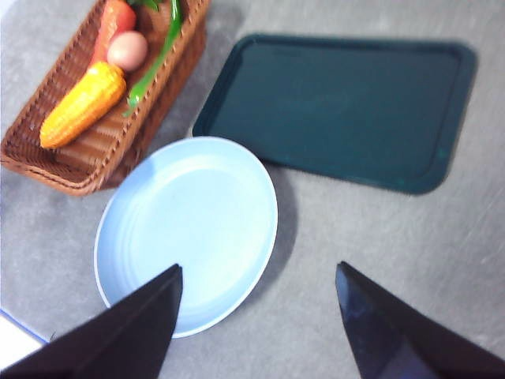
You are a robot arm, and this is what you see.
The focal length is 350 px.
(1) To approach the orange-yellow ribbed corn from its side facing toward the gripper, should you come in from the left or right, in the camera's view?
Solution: right
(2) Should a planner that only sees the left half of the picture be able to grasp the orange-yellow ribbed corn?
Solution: yes
